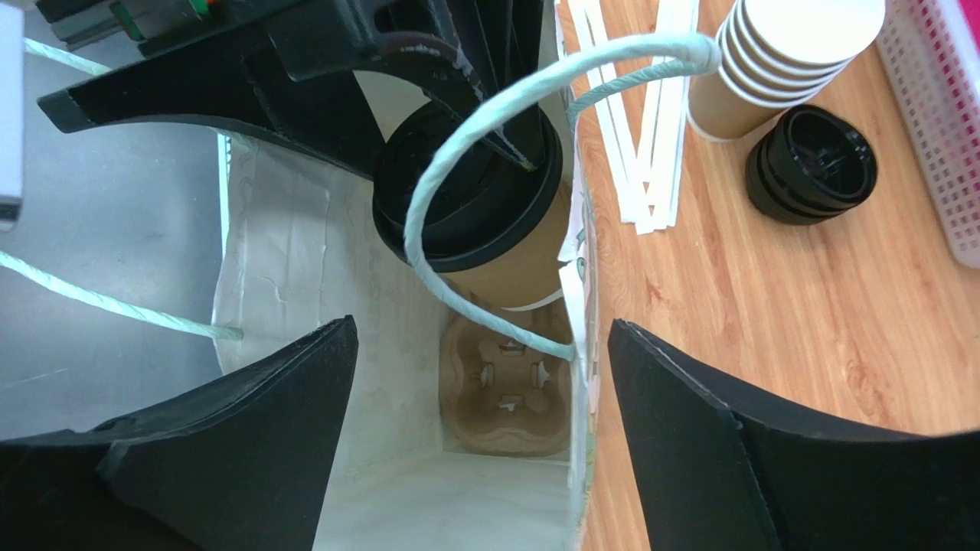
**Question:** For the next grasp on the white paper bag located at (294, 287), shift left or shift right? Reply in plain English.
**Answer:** Aligning the TCP with the white paper bag located at (294, 287) requires a shift to the left.

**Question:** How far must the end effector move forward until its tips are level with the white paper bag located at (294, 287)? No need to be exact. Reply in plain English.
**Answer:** Counting only the direction the gripper points, the white paper bag located at (294, 287) is ahead of the jaw tips by 5 cm.

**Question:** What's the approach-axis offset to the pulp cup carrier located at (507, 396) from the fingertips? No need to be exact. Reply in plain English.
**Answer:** The remaining forward travel before the fingers are even with the pulp cup carrier located at (507, 396) is 10 cm.

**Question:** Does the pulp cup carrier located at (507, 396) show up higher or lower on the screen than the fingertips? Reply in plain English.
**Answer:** The pulp cup carrier located at (507, 396) is lower in the image.

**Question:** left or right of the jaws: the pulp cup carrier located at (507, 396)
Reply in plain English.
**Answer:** With the gripper as reference, the pulp cup carrier located at (507, 396) sits to the right.

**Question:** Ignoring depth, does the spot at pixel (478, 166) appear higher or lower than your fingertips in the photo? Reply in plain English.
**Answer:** The spot at pixel (478, 166) is higher in the photo.

